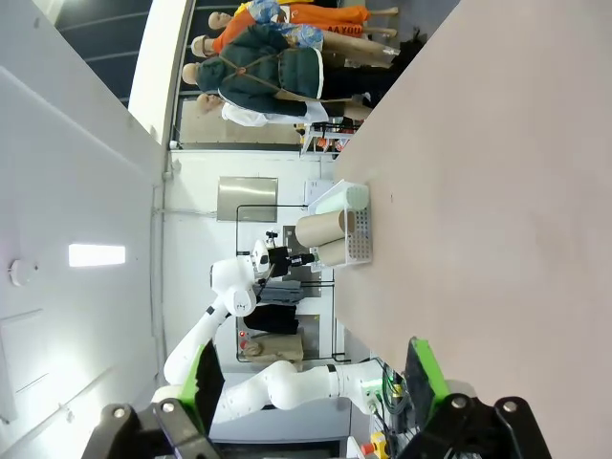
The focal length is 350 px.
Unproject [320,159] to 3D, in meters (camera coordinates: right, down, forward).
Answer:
(0.167, -1.051, 4.313)

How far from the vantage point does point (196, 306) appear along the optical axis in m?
4.045

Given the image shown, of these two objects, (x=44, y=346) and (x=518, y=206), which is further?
(x=44, y=346)

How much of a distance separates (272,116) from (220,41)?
0.628 metres

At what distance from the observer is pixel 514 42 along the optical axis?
0.293m

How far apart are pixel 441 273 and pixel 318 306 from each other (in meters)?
3.830

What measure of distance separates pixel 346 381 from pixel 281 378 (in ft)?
0.691

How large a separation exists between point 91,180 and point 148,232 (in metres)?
1.405

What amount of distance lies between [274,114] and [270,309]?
2537mm

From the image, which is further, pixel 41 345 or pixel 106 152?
pixel 106 152

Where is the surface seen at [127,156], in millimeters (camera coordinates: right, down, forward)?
(-1706, -816, 2928)

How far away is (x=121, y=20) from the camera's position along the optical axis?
3.742 meters

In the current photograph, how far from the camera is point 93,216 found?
7.786ft

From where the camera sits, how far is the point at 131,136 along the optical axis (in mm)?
2940

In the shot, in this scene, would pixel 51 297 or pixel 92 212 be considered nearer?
pixel 51 297

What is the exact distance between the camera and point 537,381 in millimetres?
275

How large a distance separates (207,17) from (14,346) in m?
4.604

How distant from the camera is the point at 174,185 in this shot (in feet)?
13.301

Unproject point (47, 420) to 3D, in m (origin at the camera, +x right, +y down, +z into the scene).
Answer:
(-1.598, 1.092, 1.493)

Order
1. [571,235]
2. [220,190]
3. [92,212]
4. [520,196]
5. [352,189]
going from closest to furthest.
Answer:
[571,235]
[520,196]
[352,189]
[92,212]
[220,190]

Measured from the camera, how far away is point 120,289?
290.5 centimetres

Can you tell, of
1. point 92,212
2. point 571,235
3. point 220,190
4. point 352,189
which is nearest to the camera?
point 571,235

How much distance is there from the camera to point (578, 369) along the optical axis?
0.735 feet
